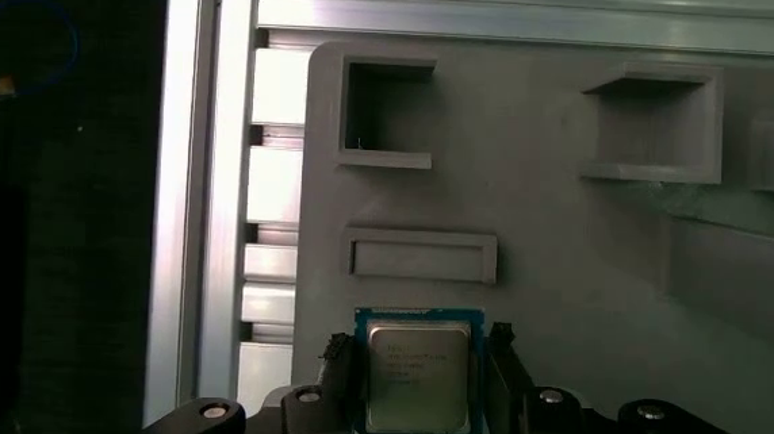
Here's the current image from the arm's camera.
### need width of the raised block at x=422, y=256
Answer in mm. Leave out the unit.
19

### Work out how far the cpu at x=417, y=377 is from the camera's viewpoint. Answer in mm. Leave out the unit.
140

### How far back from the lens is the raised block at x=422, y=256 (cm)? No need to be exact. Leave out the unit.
20

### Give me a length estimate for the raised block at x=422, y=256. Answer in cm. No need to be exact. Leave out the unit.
6

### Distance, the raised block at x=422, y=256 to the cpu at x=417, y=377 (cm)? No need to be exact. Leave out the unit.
7

